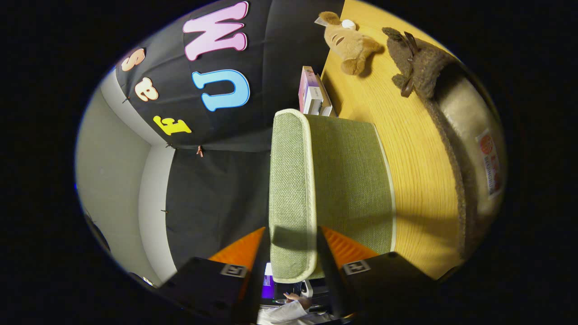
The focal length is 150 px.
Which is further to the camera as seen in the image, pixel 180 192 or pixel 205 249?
pixel 180 192

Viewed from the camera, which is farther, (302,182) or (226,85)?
(226,85)

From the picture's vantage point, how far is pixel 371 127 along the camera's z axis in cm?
22.5

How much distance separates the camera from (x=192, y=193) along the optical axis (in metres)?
1.098

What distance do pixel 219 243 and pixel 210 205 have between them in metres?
0.387

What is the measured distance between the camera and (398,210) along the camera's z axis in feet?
0.557

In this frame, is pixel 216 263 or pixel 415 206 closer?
pixel 216 263

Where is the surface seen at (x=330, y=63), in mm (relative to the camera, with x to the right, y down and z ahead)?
(133, -433, 390)

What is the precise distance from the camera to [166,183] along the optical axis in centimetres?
117.8

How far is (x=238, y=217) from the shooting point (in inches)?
41.61

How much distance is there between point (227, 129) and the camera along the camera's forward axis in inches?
39.19

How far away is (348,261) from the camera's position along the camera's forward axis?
7.5 cm

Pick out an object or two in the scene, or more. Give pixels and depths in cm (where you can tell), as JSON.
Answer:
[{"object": "brown shoe", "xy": [456, 136]}, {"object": "wooden table", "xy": [415, 153], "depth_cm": 14.3}, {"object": "green box lid", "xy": [293, 189], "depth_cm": 15.1}]

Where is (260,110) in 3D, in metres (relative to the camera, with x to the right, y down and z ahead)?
(-0.196, -0.398, 0.812)

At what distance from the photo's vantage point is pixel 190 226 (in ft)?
3.252

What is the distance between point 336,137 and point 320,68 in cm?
54.3

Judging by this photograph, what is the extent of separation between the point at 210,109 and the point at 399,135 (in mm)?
974

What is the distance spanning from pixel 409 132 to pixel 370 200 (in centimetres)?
12.3
